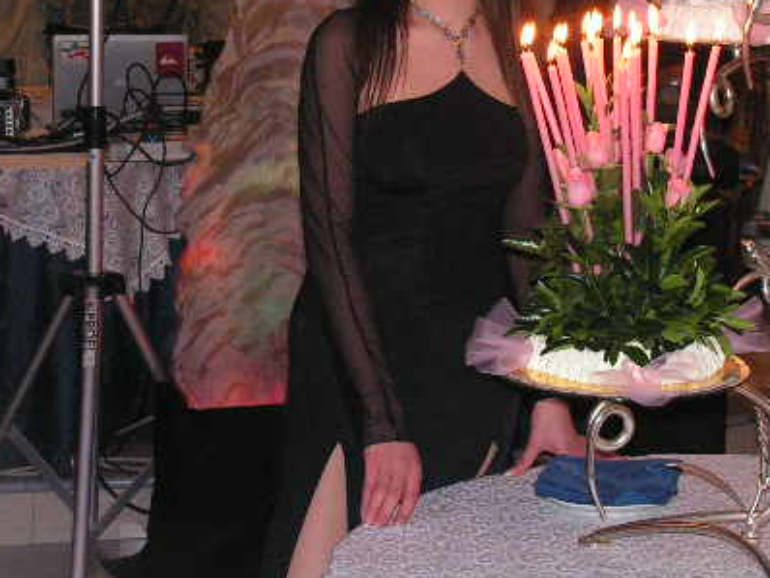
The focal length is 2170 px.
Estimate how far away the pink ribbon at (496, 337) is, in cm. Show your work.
Opposite edges: (500, 300), (500, 376)
Physical size ≈ 10.1 cm
Apparent size = 376 - 300 = 76 px
Depth = focal length * physical size / apparent size = 2170 * 10.1 / 76 = 288.4 cm
